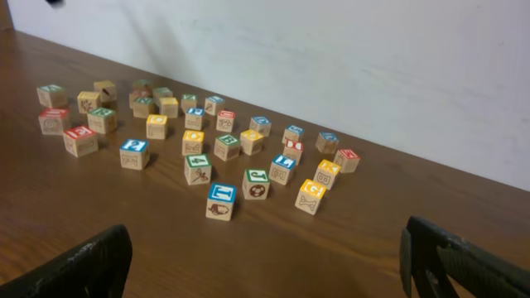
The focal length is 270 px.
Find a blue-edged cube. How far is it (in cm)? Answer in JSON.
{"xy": [224, 191], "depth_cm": 32.2}
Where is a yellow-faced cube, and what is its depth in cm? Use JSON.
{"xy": [311, 191], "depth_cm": 35.8}
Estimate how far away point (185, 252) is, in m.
0.278
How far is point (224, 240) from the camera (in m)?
0.301
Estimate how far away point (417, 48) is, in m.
0.502
